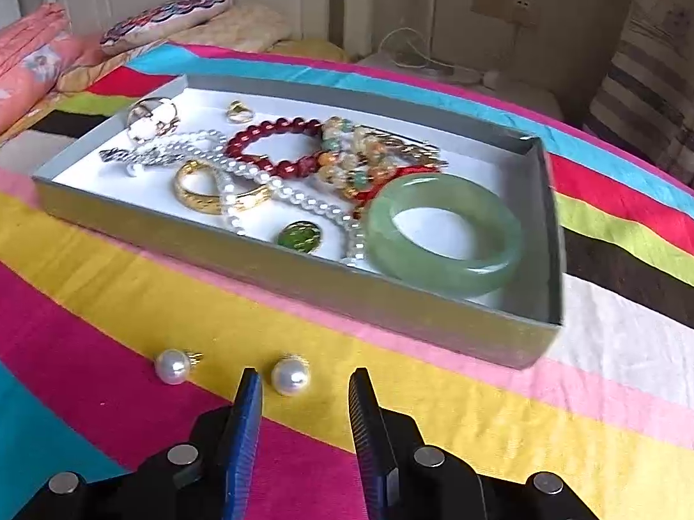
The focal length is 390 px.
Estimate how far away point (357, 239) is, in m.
0.182
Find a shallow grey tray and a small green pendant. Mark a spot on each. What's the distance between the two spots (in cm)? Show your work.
Shallow grey tray: pixel (301, 282), depth ≈ 15.4 cm
Small green pendant: pixel (300, 236), depth ≈ 18.0 cm
Difference across the image ≈ 2.2 cm
Depth difference = 18.0 − 15.4 = 2.6 cm
Total distance = √(difference across the image² + depth difference²) = √(2.2² + 2.6²) = 3.4 cm
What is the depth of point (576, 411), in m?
0.126
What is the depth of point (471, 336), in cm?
13.6
